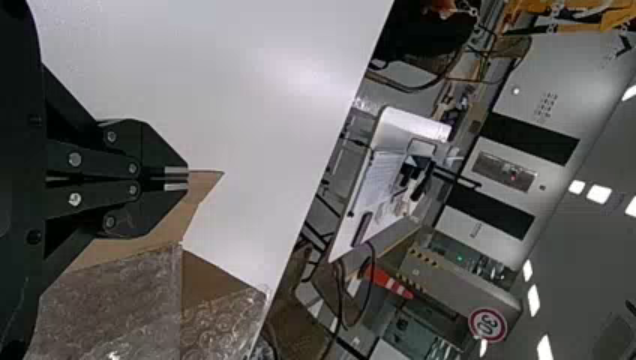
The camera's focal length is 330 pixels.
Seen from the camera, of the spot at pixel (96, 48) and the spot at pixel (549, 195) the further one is the spot at pixel (549, 195).
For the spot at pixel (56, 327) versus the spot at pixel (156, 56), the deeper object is the spot at pixel (156, 56).
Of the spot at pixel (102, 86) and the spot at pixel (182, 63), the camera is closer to the spot at pixel (102, 86).
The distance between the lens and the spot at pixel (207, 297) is 11.1 inches.
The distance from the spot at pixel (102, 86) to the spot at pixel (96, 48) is 1.0 inches.
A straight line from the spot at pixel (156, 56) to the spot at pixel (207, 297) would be 8.1 inches long.
